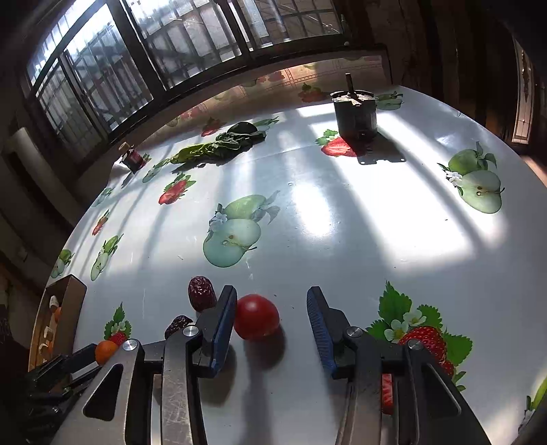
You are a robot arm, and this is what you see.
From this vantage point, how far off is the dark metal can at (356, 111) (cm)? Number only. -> 21
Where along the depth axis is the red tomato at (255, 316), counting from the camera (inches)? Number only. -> 5
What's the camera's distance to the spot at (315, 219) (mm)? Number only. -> 181
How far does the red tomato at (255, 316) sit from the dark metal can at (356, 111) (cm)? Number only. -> 25
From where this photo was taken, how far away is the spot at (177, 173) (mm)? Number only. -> 363
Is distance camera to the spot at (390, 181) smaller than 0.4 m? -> yes
